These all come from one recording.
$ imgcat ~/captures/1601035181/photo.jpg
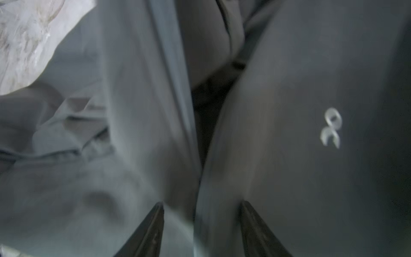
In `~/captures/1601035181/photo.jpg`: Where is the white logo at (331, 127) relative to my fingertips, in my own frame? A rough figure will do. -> About 9 cm right, 4 cm up and 3 cm forward.
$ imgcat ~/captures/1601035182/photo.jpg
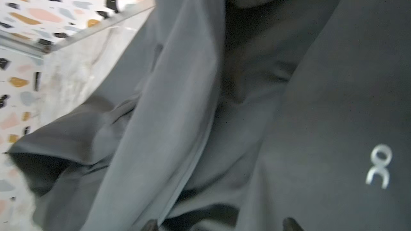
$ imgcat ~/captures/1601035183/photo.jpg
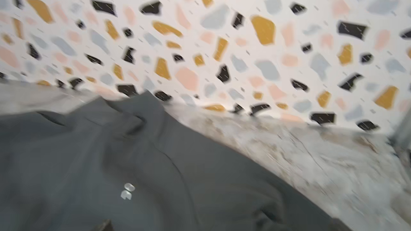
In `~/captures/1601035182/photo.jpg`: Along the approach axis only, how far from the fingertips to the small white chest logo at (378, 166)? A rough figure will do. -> Close to 4 cm.
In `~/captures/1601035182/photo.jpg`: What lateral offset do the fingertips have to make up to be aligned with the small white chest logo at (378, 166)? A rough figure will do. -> Roughly 10 cm right for the small white chest logo at (378, 166).
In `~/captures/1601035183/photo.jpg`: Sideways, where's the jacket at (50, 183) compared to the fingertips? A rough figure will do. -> Around 27 cm left.
